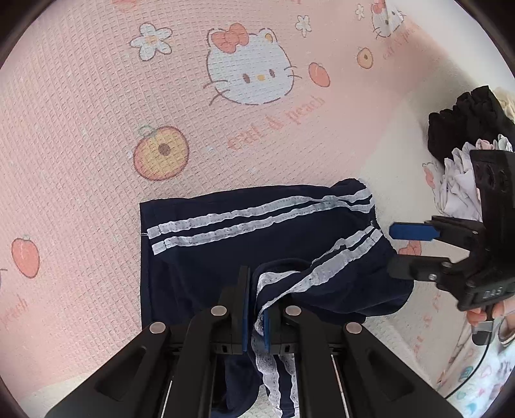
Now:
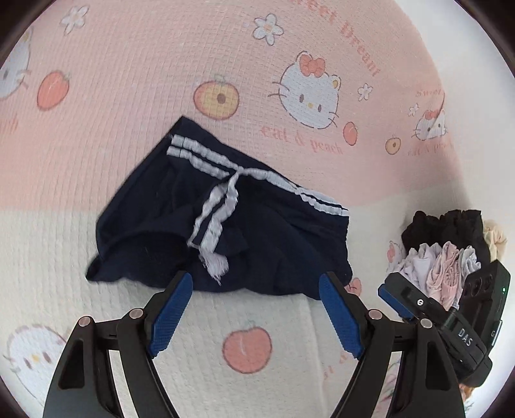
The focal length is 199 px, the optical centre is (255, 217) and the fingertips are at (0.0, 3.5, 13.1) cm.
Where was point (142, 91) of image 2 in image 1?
[89, 201]
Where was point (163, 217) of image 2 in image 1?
[198, 316]
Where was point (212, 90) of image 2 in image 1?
[149, 149]
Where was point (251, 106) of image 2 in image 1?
[201, 130]
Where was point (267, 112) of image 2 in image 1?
[221, 122]
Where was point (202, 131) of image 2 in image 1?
[169, 203]
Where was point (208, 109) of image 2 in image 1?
[160, 171]
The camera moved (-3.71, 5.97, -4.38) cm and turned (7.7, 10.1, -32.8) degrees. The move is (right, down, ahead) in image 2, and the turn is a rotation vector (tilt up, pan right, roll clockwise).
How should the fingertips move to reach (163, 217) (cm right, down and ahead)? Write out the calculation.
Same point in image 1: (198, 316)
Lens distortion: too large to triangulate
Depth ≈ 17.0 cm
Right of the camera ≈ -8.5 cm
Down from the camera ≈ 0.0 cm
Offset = (right, down, depth) − fingertips = (-8.5, 0.0, 17.0) − (0.0, 3.5, 13.1) = (-8.5, -3.5, 3.9) cm
Between the fingers? no
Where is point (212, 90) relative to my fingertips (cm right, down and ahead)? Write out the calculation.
Same point in image 1: (149, 149)
Lens distortion: significant, but it mostly cancels in the depth
Without the rotation = (149, 149) rotated by (-7.7, -10.1, 32.8) degrees = (160, 114)
Parallax in x = 160 − 212 = -52 px
Pixels from centre = 160 − 255 = -95 px
Depth = (focal length × move right − pixels from centre × move ahead) / parallax = (199 × (-3.71) − (-95) × (-4.38)) / (-52) = (-738.29 − 416.1) / (-52) = -1154.39 / (-52) = 22.2 cm
Right of the camera ≈ -5.7 cm
Down from the camera ≈ -17.0 cm
Offset = (right, down, depth) − fingertips = (-5.7, -17.0, 22.2) − (0.0, 3.5, 13.1) = (-5.7, -20.5, 9.1) cm
Between the fingers? no
